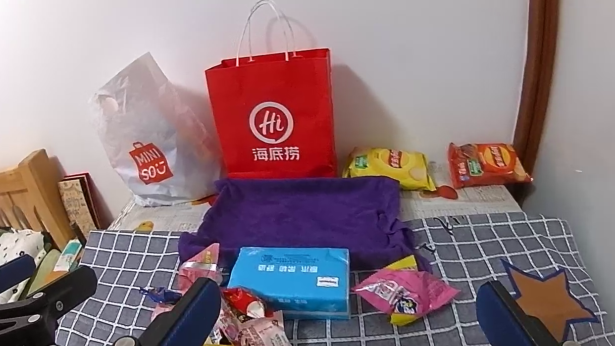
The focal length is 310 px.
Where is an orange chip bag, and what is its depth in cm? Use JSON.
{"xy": [475, 164], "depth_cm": 64.2}
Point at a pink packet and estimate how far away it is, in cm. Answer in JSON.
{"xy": [261, 334], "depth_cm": 31.5}
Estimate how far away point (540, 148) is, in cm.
64.0
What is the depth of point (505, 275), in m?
0.42
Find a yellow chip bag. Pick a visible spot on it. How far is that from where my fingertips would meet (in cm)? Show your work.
Where the fingertips would meet: pixel (351, 278), depth ~ 12.9 cm
Yellow chip bag: pixel (404, 167), depth ~ 63.8 cm
Ahead = object depth - fingertip depth = 63.8 - 12.9 = 50.9 cm
Right of the fingertips ~ 11.6 cm
Down from the fingertips ~ -9.5 cm
Straight-line distance = sqrt(ahead**2 + right**2 + down**2) = sqrt(50.9**2 + 11.6**2 + (-9.5)**2) = 53.1 cm
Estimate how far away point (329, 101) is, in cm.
52.4
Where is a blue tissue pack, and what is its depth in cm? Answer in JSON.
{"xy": [305, 282], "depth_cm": 36.4}
